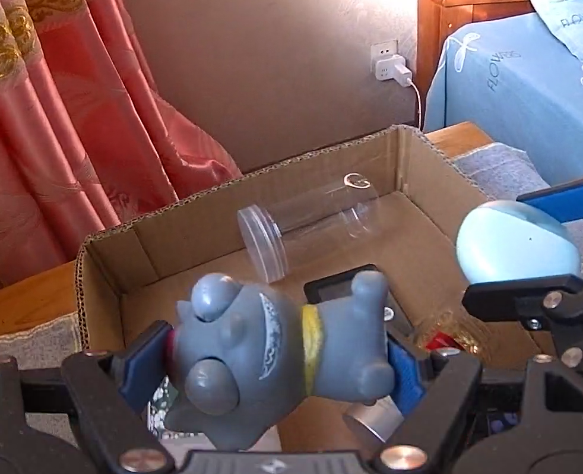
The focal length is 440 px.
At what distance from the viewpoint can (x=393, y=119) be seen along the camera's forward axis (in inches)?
49.92

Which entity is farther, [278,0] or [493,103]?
[278,0]

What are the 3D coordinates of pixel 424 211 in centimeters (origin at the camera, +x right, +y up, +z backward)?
(10.5, 2.0, -33.9)

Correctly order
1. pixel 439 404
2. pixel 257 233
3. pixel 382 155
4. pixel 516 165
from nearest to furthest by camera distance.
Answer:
pixel 439 404, pixel 257 233, pixel 382 155, pixel 516 165

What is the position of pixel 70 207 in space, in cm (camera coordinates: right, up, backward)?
(-22.9, 3.0, -42.0)

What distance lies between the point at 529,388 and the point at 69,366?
0.100m

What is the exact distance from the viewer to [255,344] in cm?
11.5

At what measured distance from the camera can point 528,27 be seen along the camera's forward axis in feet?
2.784

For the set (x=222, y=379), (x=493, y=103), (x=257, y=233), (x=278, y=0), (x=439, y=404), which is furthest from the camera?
(x=278, y=0)

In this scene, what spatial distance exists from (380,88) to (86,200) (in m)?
0.953

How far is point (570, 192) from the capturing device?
164mm

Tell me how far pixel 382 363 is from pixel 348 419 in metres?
0.097

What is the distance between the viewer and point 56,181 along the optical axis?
0.396m

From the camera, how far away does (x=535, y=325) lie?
0.466 ft

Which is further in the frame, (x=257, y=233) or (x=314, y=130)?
(x=314, y=130)

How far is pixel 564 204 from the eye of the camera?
0.169 meters

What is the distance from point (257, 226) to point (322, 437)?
13.3cm

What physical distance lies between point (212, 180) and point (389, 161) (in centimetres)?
55.1

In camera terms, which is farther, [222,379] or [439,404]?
[222,379]

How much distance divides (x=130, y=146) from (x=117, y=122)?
50 mm

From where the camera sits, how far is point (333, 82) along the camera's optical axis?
1.107 m

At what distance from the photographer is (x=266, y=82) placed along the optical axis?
1030mm

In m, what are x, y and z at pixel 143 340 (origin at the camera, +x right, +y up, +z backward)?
(-0.042, -0.030, -0.119)
